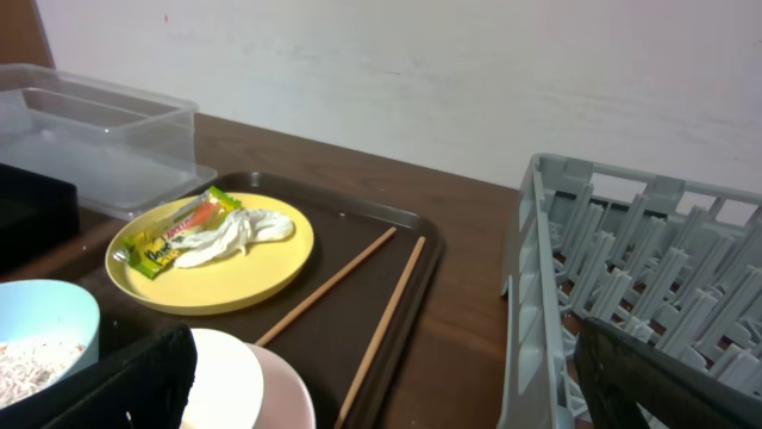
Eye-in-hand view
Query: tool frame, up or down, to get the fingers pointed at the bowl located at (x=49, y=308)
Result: Down.
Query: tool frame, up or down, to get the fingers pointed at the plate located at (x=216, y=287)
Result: Down.
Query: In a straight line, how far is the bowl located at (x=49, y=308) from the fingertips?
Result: 29.5 centimetres.
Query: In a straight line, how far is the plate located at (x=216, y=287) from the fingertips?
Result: 28.9 centimetres.
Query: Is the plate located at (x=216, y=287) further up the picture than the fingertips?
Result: Yes.
